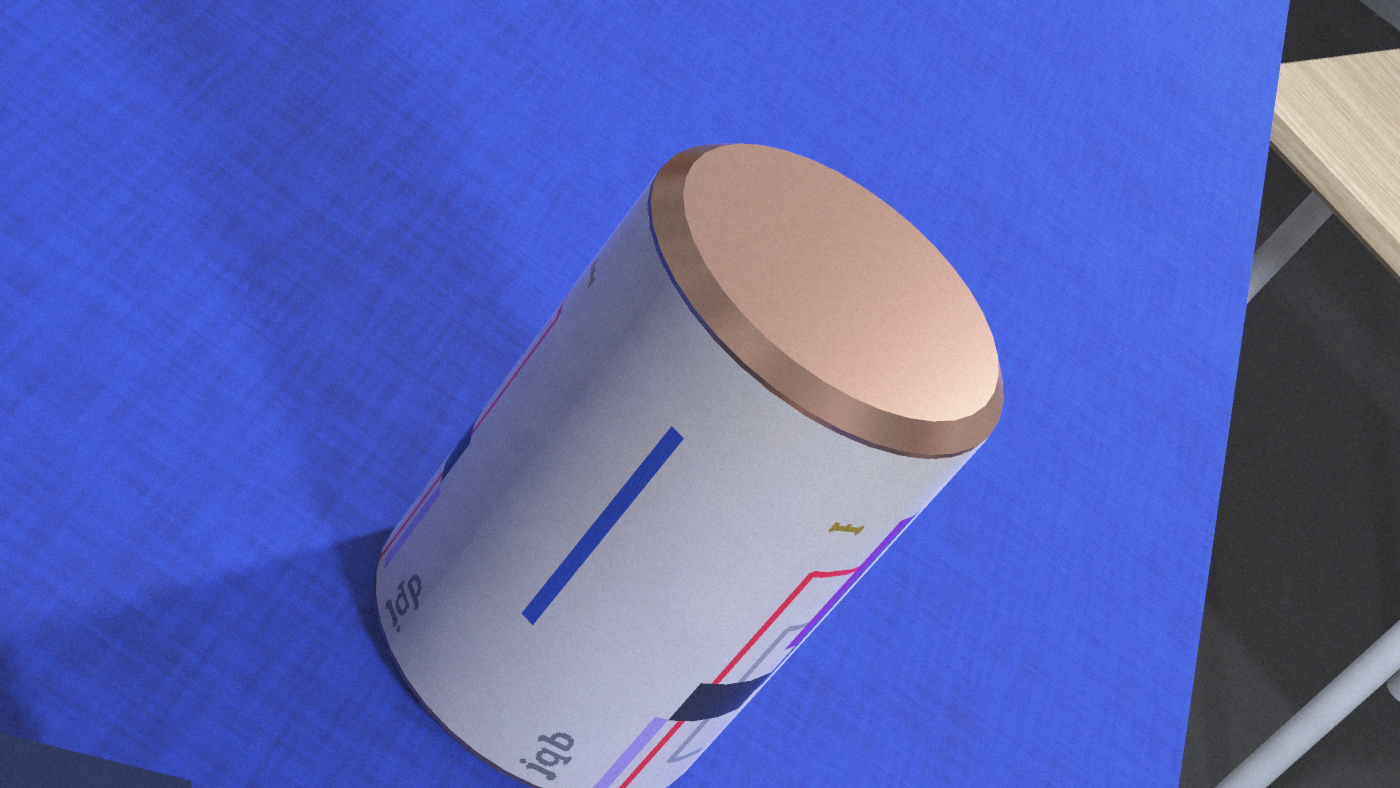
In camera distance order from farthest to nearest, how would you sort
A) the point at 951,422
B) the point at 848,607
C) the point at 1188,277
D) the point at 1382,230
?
the point at 1382,230 → the point at 1188,277 → the point at 848,607 → the point at 951,422

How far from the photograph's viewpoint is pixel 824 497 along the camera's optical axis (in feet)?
1.41

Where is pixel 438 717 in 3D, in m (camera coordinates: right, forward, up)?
(-0.048, 0.471, -0.060)

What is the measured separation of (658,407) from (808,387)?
1.05 inches

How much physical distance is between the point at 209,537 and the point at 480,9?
23.1 cm

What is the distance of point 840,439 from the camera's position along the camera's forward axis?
16.53 inches

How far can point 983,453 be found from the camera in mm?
654

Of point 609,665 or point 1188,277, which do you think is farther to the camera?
point 1188,277

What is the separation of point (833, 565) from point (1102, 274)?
0.34 m

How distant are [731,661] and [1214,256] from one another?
404 mm

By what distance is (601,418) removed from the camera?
1.427ft

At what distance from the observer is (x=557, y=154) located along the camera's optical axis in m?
0.64

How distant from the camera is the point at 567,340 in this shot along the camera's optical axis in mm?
445

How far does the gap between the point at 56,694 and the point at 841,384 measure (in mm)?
142

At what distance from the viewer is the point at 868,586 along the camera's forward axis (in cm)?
58.5

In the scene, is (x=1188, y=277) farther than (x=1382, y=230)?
No

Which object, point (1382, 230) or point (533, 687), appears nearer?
point (533, 687)

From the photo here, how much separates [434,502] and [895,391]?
0.10 m

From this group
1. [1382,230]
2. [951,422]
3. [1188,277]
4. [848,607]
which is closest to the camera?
[951,422]

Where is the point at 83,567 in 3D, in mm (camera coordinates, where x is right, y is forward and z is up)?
(-110, 455, -31)

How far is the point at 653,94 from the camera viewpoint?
0.69 meters

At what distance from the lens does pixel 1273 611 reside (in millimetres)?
2410

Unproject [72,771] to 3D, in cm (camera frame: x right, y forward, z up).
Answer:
(-9.2, 37.6, -5.6)
